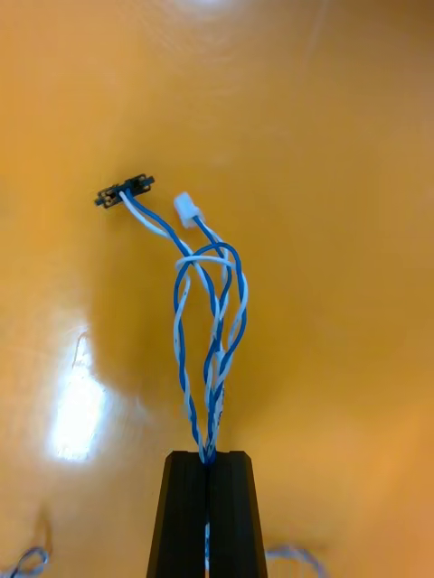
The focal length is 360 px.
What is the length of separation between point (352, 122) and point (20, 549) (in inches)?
7.35

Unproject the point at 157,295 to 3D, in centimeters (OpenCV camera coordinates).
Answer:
(-1.6, 0.2, 10.9)

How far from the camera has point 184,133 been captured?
0.316ft

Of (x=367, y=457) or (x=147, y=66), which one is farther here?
(x=367, y=457)

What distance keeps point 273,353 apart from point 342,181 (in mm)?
57

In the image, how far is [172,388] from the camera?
11.8 centimetres

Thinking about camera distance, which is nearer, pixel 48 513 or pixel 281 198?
pixel 281 198

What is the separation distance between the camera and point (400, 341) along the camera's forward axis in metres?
0.117

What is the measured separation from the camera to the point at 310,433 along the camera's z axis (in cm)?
12.6

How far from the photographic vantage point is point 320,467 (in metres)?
0.130

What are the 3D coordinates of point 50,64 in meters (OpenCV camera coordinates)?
(-0.041, -0.057, 0.090)

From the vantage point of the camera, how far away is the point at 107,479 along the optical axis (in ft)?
0.417

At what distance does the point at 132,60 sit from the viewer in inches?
3.58

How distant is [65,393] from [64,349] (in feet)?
0.053

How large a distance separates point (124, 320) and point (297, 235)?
5.9 centimetres

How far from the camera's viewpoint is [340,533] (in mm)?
140

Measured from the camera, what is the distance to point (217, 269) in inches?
4.21

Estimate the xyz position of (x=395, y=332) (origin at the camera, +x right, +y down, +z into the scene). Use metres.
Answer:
(0.061, 0.014, 0.116)

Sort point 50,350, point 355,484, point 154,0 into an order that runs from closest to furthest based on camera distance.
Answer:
point 154,0, point 50,350, point 355,484

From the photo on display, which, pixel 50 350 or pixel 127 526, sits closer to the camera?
pixel 50 350

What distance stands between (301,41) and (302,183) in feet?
0.117

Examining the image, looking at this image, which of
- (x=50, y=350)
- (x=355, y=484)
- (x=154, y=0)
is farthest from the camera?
(x=355, y=484)

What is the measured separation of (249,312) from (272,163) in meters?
0.044
